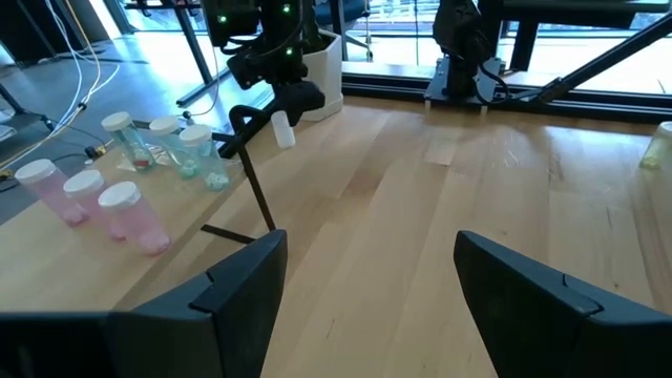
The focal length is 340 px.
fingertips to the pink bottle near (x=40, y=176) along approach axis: 177 mm.
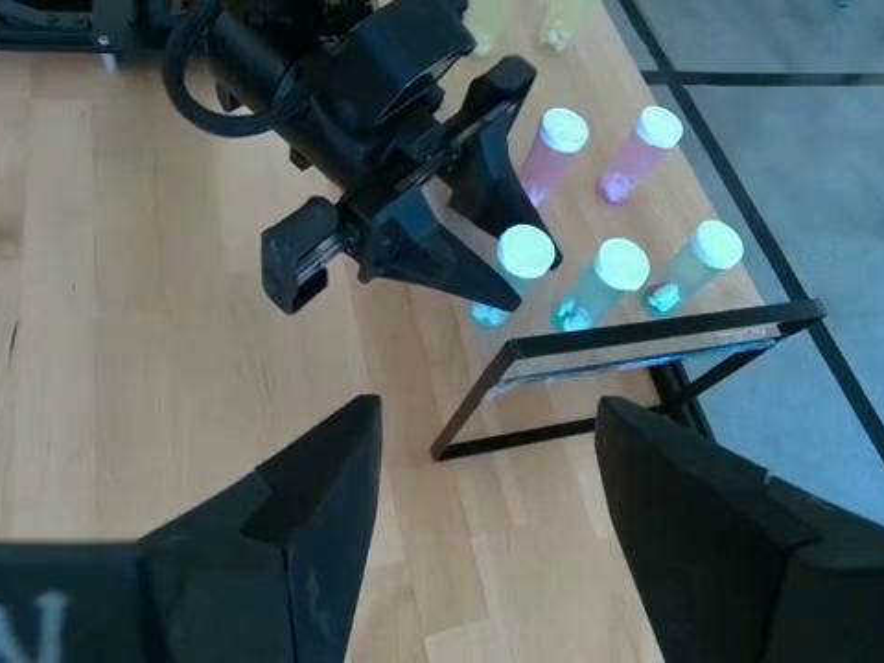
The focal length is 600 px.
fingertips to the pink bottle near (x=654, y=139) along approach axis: 267 mm.
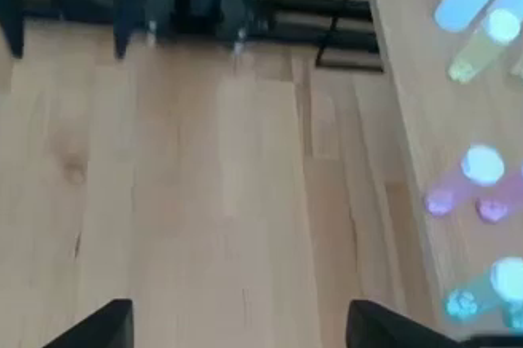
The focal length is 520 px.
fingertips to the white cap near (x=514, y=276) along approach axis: 193 mm.
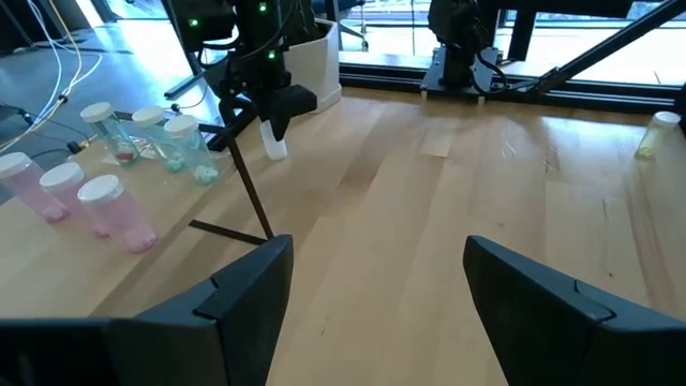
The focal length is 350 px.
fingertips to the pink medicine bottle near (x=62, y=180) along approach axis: 142 mm.
